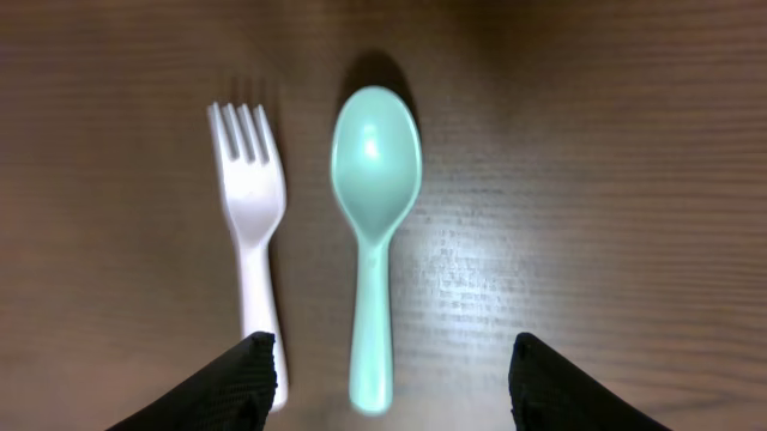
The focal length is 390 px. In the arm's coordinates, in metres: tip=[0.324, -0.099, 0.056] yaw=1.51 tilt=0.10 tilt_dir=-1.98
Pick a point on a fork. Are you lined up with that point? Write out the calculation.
Fork: pixel (252, 177)
Spot straight below the gripper: (399, 232)
Offset right in the picture ≈ -0.055 m
Offset up in the picture ≈ 0.023 m
Picture right, in the arm's axes = (cos(yaw), sin(yaw)) = (cos(1.51), sin(1.51)) = (0.061, 0.998)
Picture up, in the arm's axes = (-sin(yaw), cos(yaw)) = (-0.998, 0.061)
Move = offset right × picture right + offset up × picture up = -0.055 × (0.061, 0.998) + 0.023 × (-0.998, 0.061) = (-0.026, -0.053) m
Goal = tip + move = (0.324, -0.099) + (-0.026, -0.053) = (0.298, -0.152) m
Distance to move = √((-0.026)² + (-0.053)²) = 0.059 m
Lined up (within 0.02 m)? 0.059 ≥ 0.02, so no
